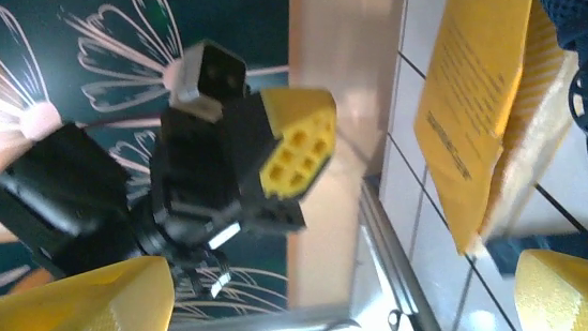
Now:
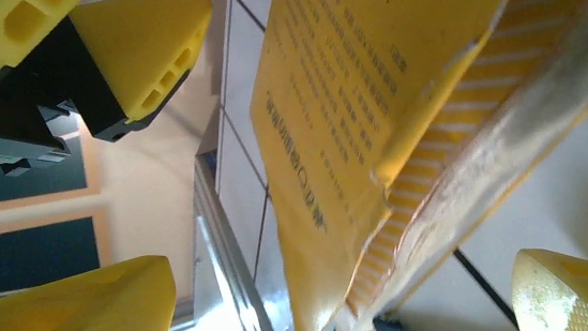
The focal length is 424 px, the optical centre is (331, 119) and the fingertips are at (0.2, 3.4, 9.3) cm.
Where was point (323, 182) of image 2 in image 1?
[468, 152]
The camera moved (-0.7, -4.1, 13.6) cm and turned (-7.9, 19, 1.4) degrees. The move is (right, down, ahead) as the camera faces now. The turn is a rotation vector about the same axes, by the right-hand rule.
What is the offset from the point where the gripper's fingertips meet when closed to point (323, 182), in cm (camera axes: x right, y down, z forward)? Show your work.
Same point in image 1: (468, 152)
Lens distortion: small
Corrected for the turn = (468, 152) rotated by (7.9, -19, -1.4) degrees = (323, 91)
Shift in y = 91 − 182 = -91 px
Pixels from centre = 91 − 119 = -28 px
Depth = (focal length × move down − pixels from centre × move ahead) ÷ shift = (424 × (-4.1) − (-28) × 13.6) ÷ (-91) = (-1738.4 − (-380.8)) ÷ (-91) = -1357.6 ÷ (-91) = 14.9 cm
Right of the camera = (x − centre x) × depth ÷ focal length = (323 − 331) × 14.9 ÷ 424 = -0.3 cm
Down from the camera = (y − centre y) × depth ÷ focal length = (182 − 119) × 14.9 ÷ 424 = 2.2 cm
Offset = (right, down, depth) − fingertips = (-0.3, 2.2, 14.9) − (0.2, 3.4, 9.3) = (-0.5, -1.2, 5.6) cm
Between the fingers? no
